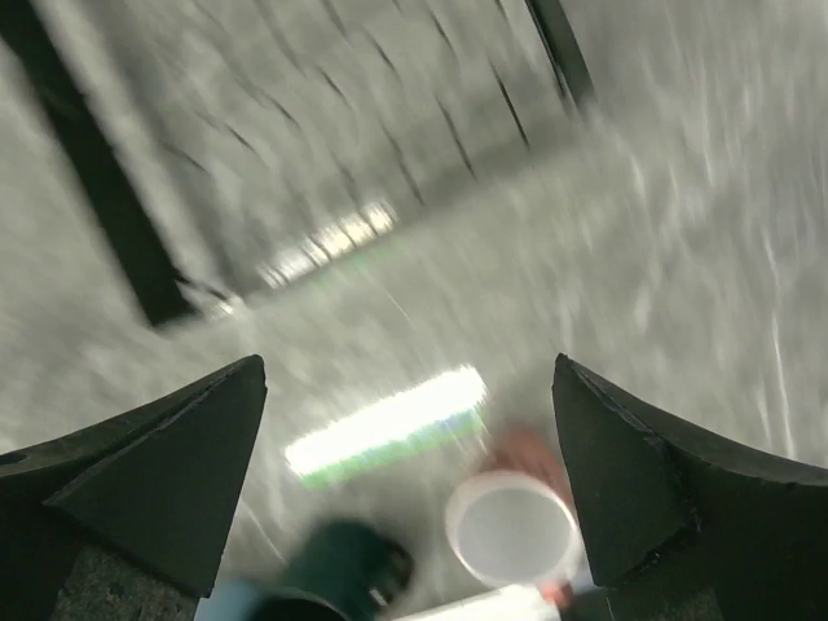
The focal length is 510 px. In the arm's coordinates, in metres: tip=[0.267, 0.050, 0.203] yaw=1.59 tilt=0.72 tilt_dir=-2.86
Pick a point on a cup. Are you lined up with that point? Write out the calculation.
Cup: pixel (512, 531)
Where the gripper would land if lowered straight down: (483, 282)
Gap right in the picture ≈ 0.028 m
Gap up in the picture ≈ -0.124 m
Picture right, in the arm's axes = (cos(yaw), sin(yaw)) = (cos(1.59), sin(1.59)) = (-0.019, 1.000)
Picture up, in the arm's axes = (-sin(yaw), cos(yaw)) = (-1.000, -0.019)
Move = gap right × picture right + gap up × picture up = 0.028 × (-0.019, 1.000) + (-0.124) × (-1.000, -0.019) = (0.123, 0.030) m
New position = tip + move = (0.267, 0.050) + (0.123, 0.030) = (0.390, 0.080) m
Length of the move = √(0.123² + 0.030²) = 0.127 m
Lined up (within 0.02 m)? 0.127 ≥ 0.02, so no
